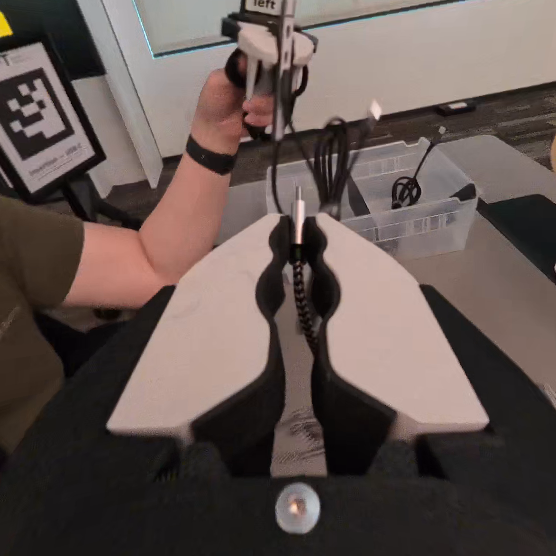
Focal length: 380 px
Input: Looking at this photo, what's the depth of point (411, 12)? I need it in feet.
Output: 8.2
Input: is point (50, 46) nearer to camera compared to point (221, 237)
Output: No
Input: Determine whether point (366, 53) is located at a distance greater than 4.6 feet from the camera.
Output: Yes
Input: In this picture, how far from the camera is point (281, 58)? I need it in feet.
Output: 0.9
